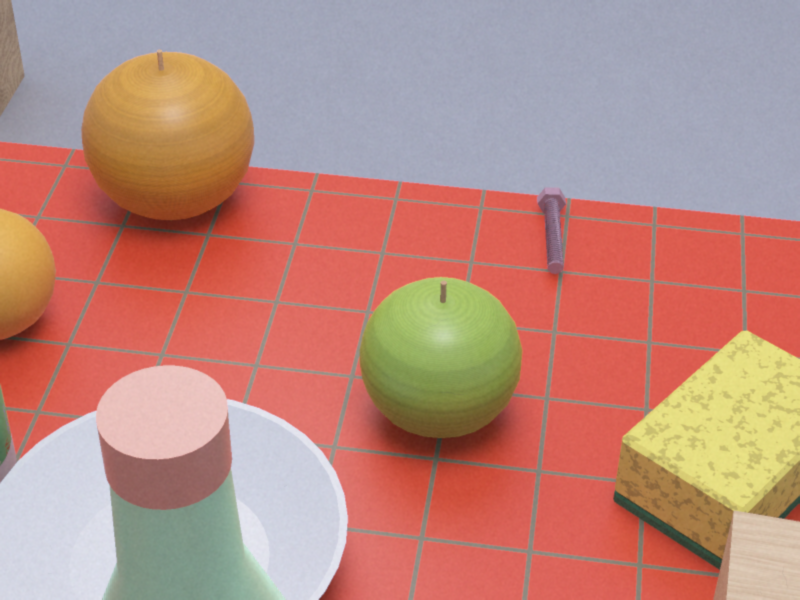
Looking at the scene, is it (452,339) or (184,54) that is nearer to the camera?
(452,339)

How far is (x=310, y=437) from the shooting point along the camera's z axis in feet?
2.18

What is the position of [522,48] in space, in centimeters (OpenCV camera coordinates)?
(20.3, -41.8, 257.3)

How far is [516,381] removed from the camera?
25.53 inches

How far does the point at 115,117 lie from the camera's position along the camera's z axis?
28.65 inches

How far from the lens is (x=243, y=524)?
0.62 metres

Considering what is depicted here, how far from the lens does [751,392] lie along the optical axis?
0.63m

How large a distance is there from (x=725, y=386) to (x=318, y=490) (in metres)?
0.17

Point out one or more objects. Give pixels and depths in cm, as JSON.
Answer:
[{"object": "sponge", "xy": [717, 448], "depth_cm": 61.0}]

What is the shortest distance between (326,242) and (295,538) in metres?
0.20

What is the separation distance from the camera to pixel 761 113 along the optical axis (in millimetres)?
2438

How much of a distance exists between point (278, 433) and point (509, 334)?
0.10 m

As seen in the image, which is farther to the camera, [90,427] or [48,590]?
[90,427]

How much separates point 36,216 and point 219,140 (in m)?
0.11

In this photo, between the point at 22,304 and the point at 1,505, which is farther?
the point at 22,304

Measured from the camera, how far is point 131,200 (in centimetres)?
74.3

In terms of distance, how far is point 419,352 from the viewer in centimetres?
62.5

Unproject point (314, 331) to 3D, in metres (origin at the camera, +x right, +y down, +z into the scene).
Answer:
(-0.040, 0.015, 0.716)
